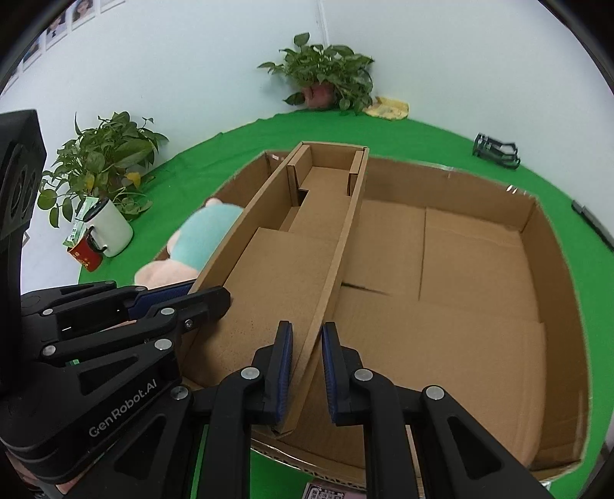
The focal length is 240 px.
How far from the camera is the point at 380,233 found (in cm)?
30.6

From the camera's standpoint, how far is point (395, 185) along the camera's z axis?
0.333m

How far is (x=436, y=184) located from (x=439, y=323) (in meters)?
0.219

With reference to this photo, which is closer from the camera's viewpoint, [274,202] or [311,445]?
[311,445]

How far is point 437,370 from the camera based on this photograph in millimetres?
172

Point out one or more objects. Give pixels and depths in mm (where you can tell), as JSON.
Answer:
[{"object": "white mug", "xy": [111, 228], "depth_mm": 416}, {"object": "large open cardboard box", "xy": [553, 253]}, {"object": "red cup", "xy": [86, 257]}, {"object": "long cardboard insert", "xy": [284, 261], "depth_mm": 186}]

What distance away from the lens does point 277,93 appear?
988mm

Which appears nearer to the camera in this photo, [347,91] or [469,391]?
[469,391]

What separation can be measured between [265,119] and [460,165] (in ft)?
3.078

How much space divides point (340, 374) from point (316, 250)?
4.87 inches

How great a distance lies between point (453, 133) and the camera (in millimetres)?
699

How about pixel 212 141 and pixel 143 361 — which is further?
pixel 212 141

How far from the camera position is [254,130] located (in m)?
0.912

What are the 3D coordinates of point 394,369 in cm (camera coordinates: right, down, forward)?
(7.4, 8.8, 17.9)

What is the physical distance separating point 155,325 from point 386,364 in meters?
0.176

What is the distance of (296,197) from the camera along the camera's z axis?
0.262 metres

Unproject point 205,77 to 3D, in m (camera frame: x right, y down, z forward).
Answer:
(-0.453, -0.838, 0.733)

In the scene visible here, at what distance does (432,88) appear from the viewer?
2.074 feet
